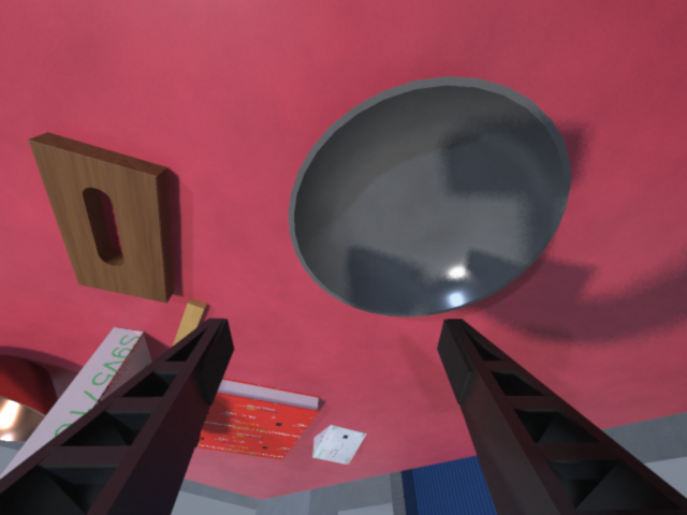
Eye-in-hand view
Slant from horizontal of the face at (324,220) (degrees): 38
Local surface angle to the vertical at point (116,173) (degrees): 90
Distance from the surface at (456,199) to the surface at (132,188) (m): 0.184
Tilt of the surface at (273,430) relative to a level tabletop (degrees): 0
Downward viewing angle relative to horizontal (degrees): 51
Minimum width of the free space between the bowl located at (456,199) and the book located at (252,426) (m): 0.190
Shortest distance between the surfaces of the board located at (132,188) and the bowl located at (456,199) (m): 0.075
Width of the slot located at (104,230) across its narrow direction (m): 0.016
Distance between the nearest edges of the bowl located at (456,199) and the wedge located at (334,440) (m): 0.268
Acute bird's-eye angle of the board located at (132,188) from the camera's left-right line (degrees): 72
